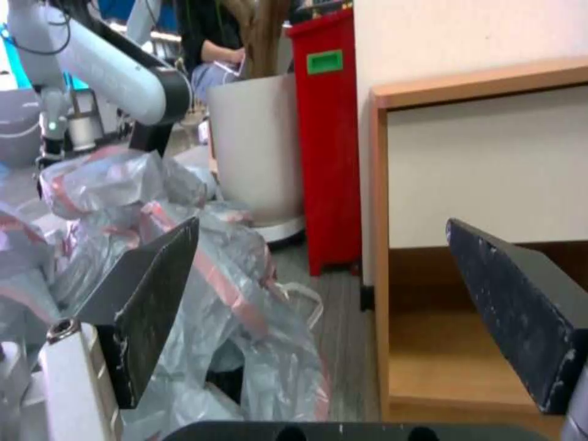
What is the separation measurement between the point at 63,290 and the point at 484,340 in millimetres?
871

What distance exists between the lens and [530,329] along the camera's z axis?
0.08 meters

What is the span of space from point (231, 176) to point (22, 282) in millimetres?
642

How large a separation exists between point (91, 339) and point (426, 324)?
67.4 cm

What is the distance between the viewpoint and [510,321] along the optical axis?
91 millimetres

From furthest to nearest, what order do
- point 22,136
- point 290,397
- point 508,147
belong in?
point 22,136 → point 290,397 → point 508,147

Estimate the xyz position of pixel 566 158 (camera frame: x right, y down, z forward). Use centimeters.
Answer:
(33.1, -5.7, 36.7)

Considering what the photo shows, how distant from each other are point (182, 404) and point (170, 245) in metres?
0.39

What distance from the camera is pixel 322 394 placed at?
581mm

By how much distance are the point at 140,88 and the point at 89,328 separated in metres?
1.16

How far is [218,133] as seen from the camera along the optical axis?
1063mm

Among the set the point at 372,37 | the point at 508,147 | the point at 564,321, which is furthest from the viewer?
the point at 372,37

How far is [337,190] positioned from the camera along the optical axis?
0.93m

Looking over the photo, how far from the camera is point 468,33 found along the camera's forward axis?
0.64 meters

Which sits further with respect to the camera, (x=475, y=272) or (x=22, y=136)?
(x=22, y=136)

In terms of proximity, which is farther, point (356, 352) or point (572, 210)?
point (356, 352)

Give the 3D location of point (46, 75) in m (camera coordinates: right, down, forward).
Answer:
(-0.869, -0.379, 1.025)

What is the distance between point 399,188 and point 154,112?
0.97 metres

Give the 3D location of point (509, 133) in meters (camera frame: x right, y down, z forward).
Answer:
(0.265, -0.082, 0.371)

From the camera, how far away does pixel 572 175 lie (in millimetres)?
371

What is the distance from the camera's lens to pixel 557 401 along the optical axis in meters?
0.08

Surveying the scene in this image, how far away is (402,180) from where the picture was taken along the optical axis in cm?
41.4

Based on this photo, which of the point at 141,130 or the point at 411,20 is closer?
the point at 411,20
